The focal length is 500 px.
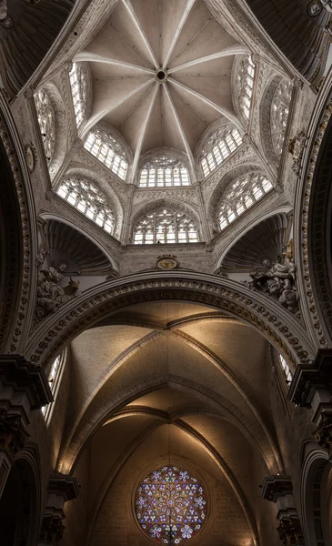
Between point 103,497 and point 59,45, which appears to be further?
point 103,497

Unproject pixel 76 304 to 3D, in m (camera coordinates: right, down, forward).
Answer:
(-2.68, 0.94, 14.96)

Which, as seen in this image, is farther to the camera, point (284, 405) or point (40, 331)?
point (284, 405)

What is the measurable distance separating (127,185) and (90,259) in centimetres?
543

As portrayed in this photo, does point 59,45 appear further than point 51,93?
No

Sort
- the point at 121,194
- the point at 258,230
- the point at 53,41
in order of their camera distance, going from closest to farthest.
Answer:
the point at 53,41 < the point at 258,230 < the point at 121,194

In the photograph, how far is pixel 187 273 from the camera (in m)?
16.0

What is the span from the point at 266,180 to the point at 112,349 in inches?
344

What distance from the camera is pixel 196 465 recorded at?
24.6 meters

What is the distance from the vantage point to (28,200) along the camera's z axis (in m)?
14.2

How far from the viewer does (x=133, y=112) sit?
78.6ft

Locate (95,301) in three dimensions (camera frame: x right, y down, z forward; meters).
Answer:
(-2.15, 0.88, 15.27)

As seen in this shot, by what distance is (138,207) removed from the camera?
65.3 ft

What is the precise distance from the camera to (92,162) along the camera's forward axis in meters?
20.1

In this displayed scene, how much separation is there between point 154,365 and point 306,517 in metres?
8.21

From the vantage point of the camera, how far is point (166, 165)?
23.3 meters

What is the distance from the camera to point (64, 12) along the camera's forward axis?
13.4 metres

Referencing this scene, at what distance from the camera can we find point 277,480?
55.1 feet

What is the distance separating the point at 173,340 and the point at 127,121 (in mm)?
11144

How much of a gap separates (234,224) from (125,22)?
10870mm

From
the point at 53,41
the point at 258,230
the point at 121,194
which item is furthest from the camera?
the point at 121,194

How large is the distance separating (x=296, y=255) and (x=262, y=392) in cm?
699

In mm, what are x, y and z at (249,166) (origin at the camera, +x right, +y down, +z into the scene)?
(3222, -4080, 19156)
